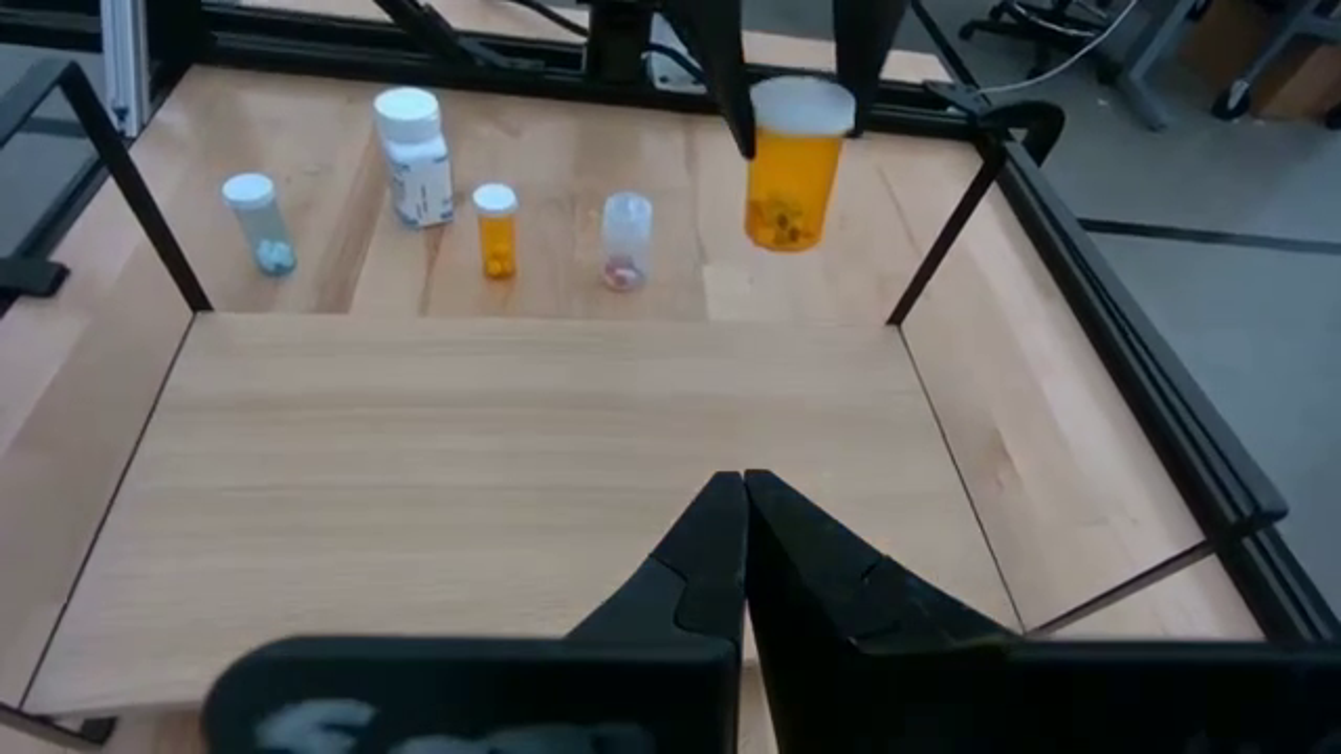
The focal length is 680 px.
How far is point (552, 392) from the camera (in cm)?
35.8
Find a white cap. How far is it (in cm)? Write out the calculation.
Location: (407, 105)
Opposite edges: (376, 115), (438, 115)
Span in pixels = 438 − 376 = 62 px
Actual span ≈ 3.9 cm
Depth = focal length × actual span ÷ span in pixels = 680 × 3.9 ÷ 62 = 42.8 cm
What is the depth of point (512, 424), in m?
0.34
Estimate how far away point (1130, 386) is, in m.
0.49
